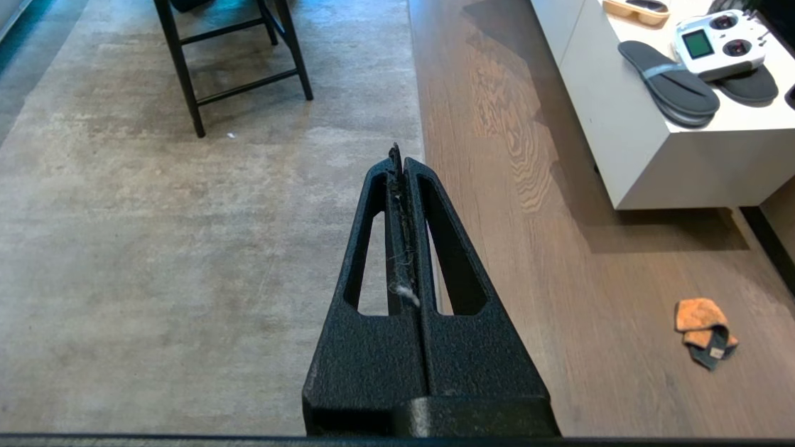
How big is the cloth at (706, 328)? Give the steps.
Physical span ≈ 12.3 cm
Opposite edges: (683, 343), (726, 317)
Apparent span = sqrt((726 - 683)^2 + (343 - 317)^2) = 50 px
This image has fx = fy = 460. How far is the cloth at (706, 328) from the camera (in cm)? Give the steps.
Distance from the camera = focal length * physical span / apparent span = 460 * 12.3 / 50 = 113.2 cm
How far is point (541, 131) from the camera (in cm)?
154.5
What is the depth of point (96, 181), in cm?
148.9
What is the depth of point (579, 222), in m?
1.33
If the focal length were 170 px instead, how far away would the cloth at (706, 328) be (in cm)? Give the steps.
Distance from the camera = focal length * physical span / apparent span = 170 * 12.3 / 50 = 41.8 cm
